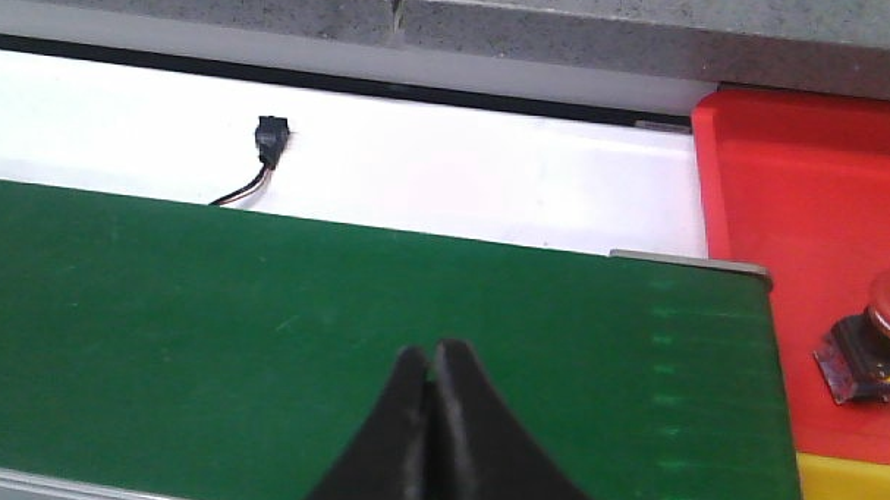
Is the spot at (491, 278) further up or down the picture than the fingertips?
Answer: In the picture, the spot at (491, 278) appears further up.
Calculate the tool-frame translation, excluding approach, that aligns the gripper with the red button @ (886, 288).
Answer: Shift 21.2 cm to the right and 8.7 cm down.
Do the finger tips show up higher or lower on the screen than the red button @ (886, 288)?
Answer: In the picture, the finger tips appear lower than the red button @ (886, 288).
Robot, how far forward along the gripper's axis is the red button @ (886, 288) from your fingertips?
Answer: About 21.2 cm, forward only.
